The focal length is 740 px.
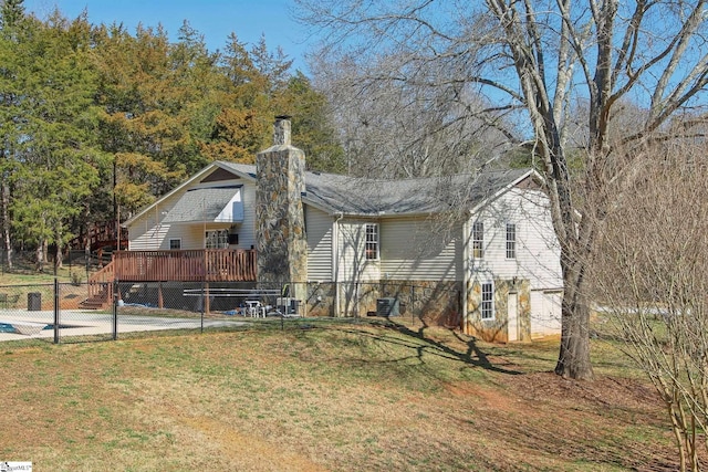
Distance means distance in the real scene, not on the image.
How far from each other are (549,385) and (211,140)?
100 feet

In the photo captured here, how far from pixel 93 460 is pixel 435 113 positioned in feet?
34.8

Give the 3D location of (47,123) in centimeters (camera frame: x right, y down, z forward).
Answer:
(-1486, -546, 3562)

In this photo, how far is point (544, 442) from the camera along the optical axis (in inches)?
519

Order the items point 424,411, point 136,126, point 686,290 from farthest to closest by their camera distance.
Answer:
point 136,126 → point 424,411 → point 686,290

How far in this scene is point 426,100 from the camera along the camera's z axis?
16.5 meters

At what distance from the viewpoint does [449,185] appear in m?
19.8

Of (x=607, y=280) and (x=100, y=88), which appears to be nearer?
(x=607, y=280)

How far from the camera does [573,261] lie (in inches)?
484

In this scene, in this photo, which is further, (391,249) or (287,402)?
(391,249)

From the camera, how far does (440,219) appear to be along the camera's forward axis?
21000 millimetres

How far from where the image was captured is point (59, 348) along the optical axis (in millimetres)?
15133

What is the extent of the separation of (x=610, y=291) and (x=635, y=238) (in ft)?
2.53

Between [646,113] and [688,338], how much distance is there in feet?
34.0

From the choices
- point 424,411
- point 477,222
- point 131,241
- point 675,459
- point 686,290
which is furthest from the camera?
point 131,241

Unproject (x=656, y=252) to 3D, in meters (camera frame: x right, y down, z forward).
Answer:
(3.45, 0.19, 8.38)

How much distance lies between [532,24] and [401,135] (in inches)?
151

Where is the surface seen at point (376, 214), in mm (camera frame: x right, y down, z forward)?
(780, -723, 25328)

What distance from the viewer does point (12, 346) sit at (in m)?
15.1

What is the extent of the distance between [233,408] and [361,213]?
505 inches

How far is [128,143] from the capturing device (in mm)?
41281

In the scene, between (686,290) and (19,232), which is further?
(19,232)

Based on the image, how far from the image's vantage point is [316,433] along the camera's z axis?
39.9 feet
